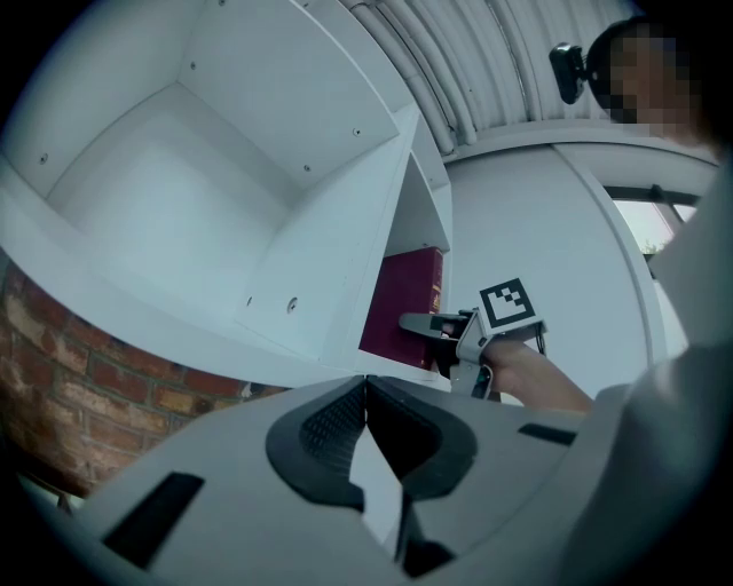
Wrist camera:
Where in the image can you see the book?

(404, 308)

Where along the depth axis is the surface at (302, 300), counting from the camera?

The depth of the surface at (302, 300) is 13.2 cm.

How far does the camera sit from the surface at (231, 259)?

The surface at (231, 259) lies at roughly 23.7 cm from the camera.

